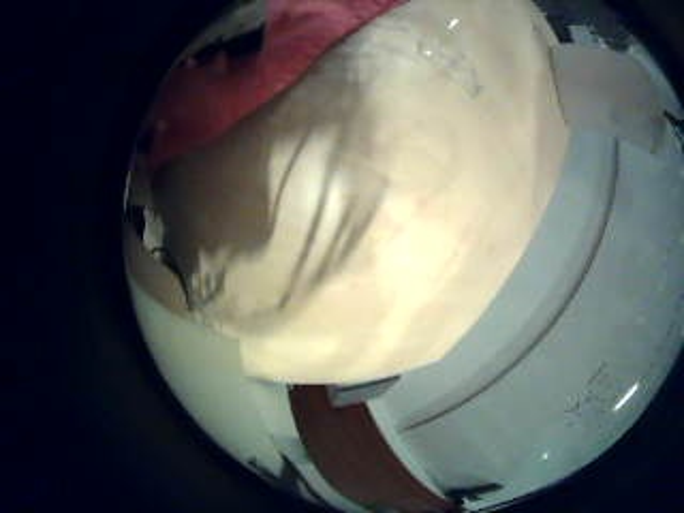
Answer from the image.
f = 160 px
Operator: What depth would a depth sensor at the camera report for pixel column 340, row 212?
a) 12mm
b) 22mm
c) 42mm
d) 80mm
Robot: d
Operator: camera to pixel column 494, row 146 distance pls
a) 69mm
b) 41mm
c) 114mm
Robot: c
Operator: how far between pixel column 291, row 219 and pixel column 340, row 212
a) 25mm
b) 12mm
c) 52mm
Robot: a
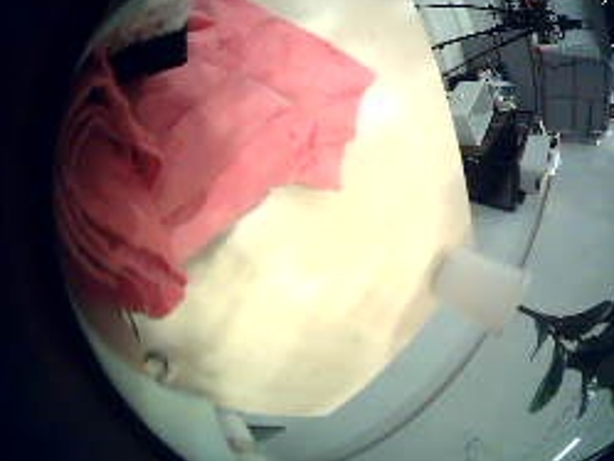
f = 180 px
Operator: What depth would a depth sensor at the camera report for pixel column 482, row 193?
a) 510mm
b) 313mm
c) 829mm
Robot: c
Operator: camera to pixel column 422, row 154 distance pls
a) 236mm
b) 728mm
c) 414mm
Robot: a
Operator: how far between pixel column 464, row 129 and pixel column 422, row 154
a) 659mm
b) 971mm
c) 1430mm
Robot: b
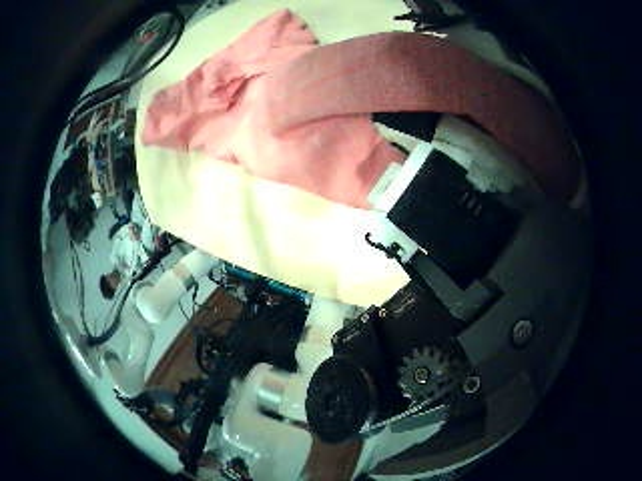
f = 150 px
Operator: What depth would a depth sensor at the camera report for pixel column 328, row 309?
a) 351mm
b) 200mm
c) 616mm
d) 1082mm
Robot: a
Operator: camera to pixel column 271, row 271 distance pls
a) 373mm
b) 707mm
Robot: a
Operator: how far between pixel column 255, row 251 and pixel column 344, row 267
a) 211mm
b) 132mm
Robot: a
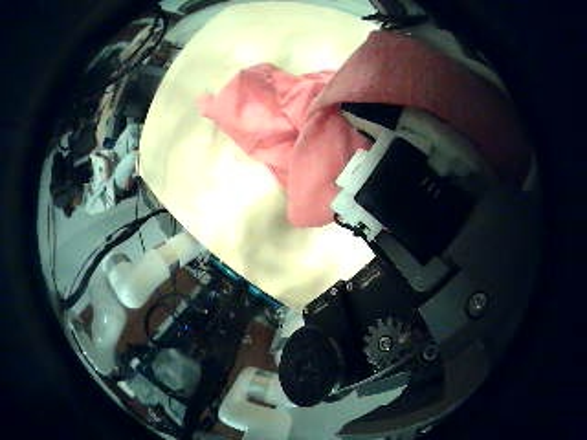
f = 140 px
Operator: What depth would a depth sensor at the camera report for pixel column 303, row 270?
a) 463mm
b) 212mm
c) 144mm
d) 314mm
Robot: d
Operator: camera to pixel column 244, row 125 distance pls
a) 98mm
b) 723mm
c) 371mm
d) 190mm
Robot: d
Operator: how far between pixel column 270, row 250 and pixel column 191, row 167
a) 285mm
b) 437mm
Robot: a
